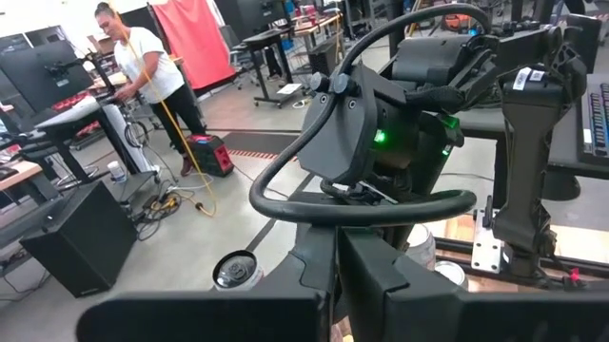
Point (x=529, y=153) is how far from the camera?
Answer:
0.44 meters
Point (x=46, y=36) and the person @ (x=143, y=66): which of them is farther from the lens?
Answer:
point (x=46, y=36)
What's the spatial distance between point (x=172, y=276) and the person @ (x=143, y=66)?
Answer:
1.66 meters
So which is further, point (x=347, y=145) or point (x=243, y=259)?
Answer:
point (x=243, y=259)
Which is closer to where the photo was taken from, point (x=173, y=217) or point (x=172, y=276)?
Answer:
point (x=172, y=276)
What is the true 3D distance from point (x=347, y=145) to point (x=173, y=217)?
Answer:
2.79 meters
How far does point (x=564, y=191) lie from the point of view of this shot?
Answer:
1.81 meters
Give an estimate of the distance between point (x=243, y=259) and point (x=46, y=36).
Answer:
5.97 meters
